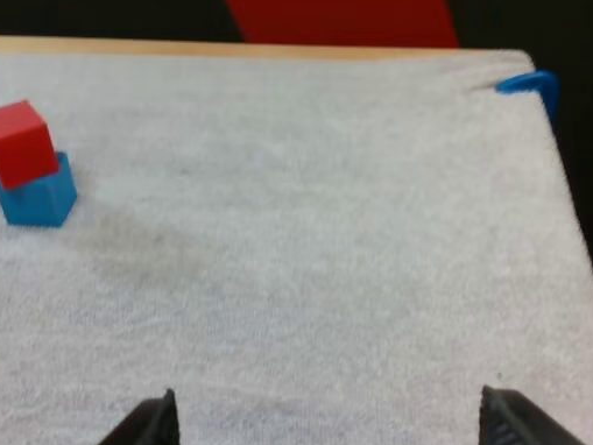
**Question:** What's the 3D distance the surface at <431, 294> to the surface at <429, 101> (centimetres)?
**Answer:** Roughly 24.2 cm

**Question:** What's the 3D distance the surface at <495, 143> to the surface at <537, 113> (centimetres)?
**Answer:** Roughly 6.3 cm

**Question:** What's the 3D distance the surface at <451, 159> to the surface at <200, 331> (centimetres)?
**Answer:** Roughly 26.3 cm

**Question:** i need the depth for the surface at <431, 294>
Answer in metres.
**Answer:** Roughly 0.466 m

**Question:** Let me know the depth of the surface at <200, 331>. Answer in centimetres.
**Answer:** Roughly 44.1 cm

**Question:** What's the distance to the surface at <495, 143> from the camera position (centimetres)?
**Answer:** Roughly 59.9 cm

